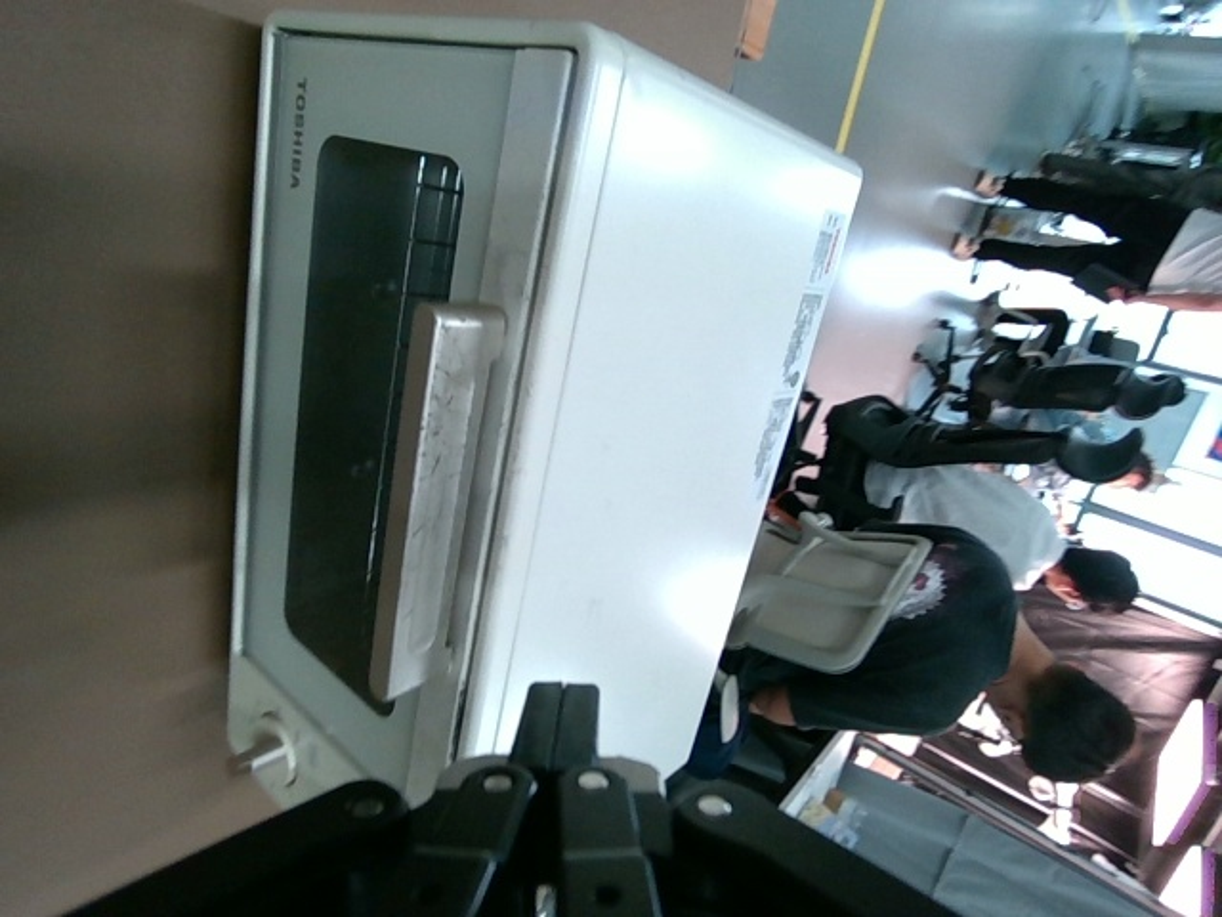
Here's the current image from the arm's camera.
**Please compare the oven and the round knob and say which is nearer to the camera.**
The oven

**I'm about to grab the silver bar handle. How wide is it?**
25 mm

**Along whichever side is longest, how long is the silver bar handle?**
131 mm

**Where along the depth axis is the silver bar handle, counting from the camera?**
229 mm

